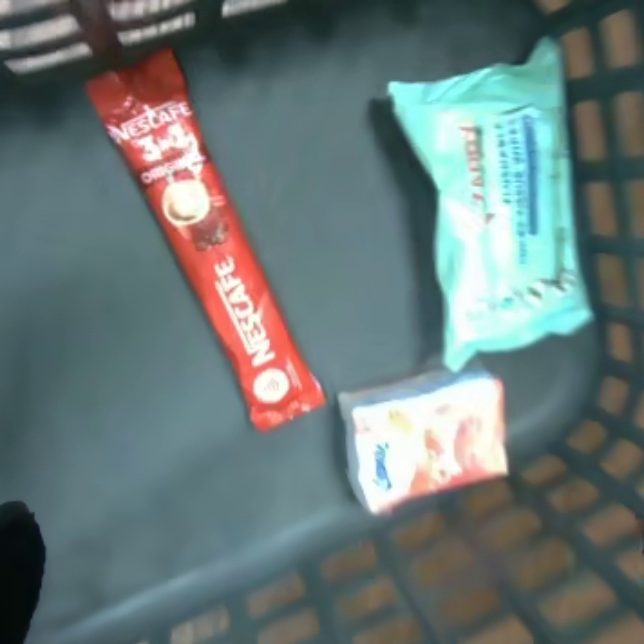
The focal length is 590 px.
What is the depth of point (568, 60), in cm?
26.1
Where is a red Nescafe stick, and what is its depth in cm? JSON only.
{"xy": [205, 239], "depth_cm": 24.5}
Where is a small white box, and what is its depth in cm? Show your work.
Location: (427, 440)
Edge pixels: (348, 457), (504, 416)
Apparent size = sqrt((504 - 348)**2 + (457 - 416)**2) = 161 px
Real size ~ 7.8 cm
Distance = focal length * real size / apparent size = 590 * 7.8 / 161 = 28.6 cm
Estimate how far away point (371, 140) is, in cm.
26.4
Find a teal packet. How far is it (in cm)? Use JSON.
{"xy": [503, 201], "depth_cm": 26.4}
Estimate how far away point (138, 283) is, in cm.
24.6
